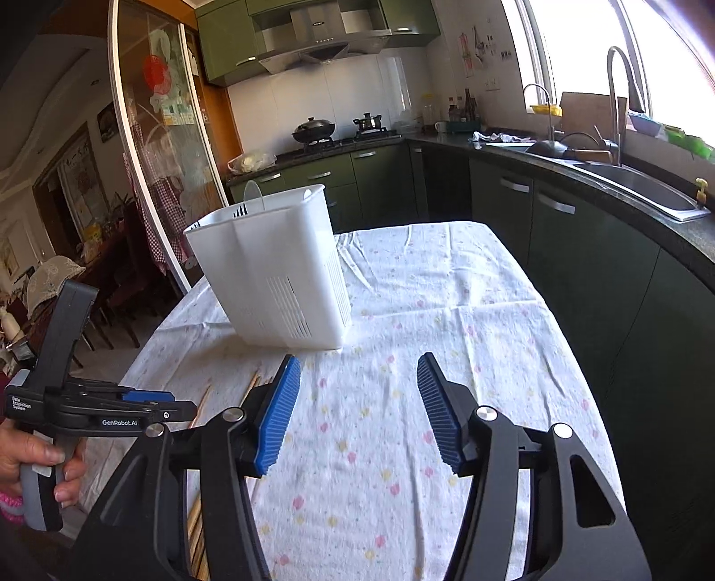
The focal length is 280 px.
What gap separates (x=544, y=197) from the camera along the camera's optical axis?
518mm

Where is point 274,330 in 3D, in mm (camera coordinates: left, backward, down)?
(87, -288, 38)

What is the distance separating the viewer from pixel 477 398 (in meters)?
0.20

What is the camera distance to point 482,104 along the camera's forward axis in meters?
1.38

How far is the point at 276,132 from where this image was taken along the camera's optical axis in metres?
1.98

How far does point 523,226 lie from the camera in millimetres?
674

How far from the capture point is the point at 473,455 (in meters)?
0.06

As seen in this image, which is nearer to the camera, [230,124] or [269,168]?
[269,168]

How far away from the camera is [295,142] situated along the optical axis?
2046mm

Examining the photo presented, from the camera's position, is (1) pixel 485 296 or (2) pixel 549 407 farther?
(1) pixel 485 296

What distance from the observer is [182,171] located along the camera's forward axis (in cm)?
118.6

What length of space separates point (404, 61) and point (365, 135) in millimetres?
877

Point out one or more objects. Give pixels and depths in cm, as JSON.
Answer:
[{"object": "cloth", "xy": [402, 402], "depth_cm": 22.0}]

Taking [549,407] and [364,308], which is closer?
[549,407]

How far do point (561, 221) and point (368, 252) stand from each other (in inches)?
18.61

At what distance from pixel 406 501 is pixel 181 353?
341mm

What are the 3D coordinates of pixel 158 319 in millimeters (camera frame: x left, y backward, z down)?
(1672, -1911, 204)

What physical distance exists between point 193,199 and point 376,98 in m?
1.68
